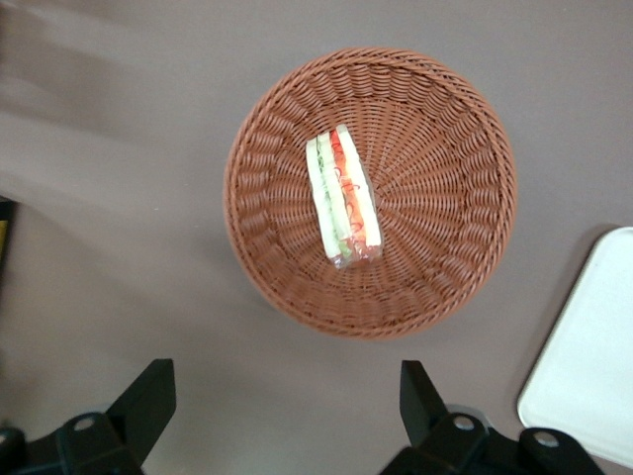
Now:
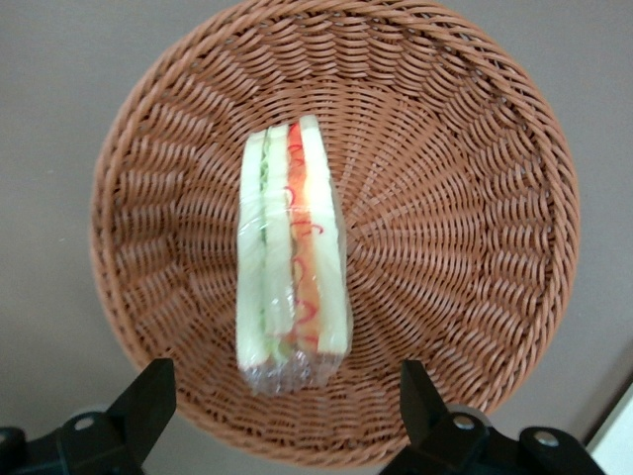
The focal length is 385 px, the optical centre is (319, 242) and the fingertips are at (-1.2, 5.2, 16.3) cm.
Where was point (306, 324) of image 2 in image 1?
[358, 232]
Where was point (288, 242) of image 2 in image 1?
[341, 196]
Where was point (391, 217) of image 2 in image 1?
[400, 178]
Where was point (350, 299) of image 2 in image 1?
[382, 232]
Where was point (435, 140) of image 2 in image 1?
[421, 126]
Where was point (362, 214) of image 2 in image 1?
[382, 179]
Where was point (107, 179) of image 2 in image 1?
[232, 179]
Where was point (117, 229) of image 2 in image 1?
[239, 209]
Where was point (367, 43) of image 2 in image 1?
[369, 76]
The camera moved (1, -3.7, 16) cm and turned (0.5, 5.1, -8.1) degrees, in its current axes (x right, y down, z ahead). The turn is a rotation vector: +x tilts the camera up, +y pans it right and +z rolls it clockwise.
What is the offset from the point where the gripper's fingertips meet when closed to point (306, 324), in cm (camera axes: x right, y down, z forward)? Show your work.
Match in image 1: (358, 232)
Lens distortion: small
With the camera's turn undone = (358, 232) rotated by (-0.5, -5.1, 8.1) degrees = (324, 239)
Disparity in y = 239 - 324 = -85 px
Pixels from centre = 239 - 242 = -3 px
Depth = (focal length × move down - pixels from centre × move ahead) / disparity = (385 × (-3.7) - (-3) × 16) / (-85) = (-1424.5 - (-48)) / (-85) = -1376.5 / (-85) = 16.2 cm
Right of the camera = (x - centre x) × depth / focal length = (306 - 319) × 16.2 / 385 = -0.5 cm
Down from the camera = (y - centre y) × depth / focal length = (324 - 242) × 16.2 / 385 = 3.5 cm
Offset = (right, down, depth) - fingertips = (-0.5, 3.5, 16.2) - (-1.2, 5.2, 16.3) = (0.7, -1.7, -0.1) cm
Between the fingers? no
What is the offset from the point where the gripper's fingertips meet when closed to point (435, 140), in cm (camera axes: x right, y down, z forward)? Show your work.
Match in image 1: (421, 126)
Lens distortion: small
With the camera's turn undone = (421, 126) rotated by (-0.5, -5.1, 8.1) degrees = (400, 145)
Disparity in x = 400 - 435 = -35 px
Pixels from centre = 400 - 319 = 81 px
Depth = (focal length × move right - pixels from centre × move ahead) / disparity = (385 × 1 - 81 × 16) / (-35) = (385 - 1296) / (-35) = -911 / (-35) = 26.0 cm
Right of the camera = (x - centre x) × depth / focal length = (435 - 319) × 26.0 / 385 = 7.8 cm
Down from the camera = (y - centre y) × depth / focal length = (140 - 242) × 26.0 / 385 = -6.9 cm
Offset = (right, down, depth) - fingertips = (7.8, -6.9, 26.0) - (-1.2, 5.2, 16.3) = (9.0, -12.1, 9.7) cm
Between the fingers? no
